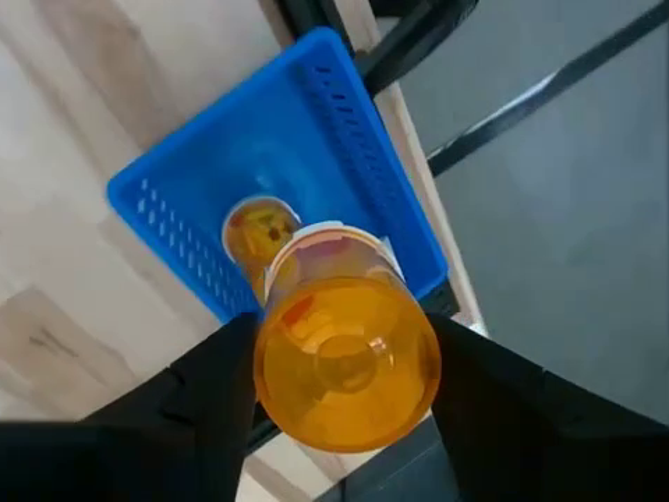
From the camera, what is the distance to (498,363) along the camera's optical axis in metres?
0.079

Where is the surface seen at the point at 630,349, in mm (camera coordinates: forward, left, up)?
(2304, -1434, -479)

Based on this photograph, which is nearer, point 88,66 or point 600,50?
point 88,66

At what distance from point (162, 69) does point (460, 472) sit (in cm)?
21.0

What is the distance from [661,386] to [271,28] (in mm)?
3110

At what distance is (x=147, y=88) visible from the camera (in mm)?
213

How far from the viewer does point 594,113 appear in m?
1.535

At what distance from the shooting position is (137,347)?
264 millimetres

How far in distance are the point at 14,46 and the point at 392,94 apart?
192 millimetres

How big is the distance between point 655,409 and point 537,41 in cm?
238.0

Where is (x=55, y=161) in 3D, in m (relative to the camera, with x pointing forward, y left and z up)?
(0.207, 0.135, 0.043)

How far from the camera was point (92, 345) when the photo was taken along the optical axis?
0.251 meters

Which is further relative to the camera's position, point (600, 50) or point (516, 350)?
point (516, 350)

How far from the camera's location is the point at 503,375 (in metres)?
0.074

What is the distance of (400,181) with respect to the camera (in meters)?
0.226

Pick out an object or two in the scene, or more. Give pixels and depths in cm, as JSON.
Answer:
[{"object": "orange pill bottle", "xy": [346, 361], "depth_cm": 9.1}]

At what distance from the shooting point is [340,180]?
273 mm

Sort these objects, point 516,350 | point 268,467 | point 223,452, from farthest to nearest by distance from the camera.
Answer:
point 516,350
point 268,467
point 223,452
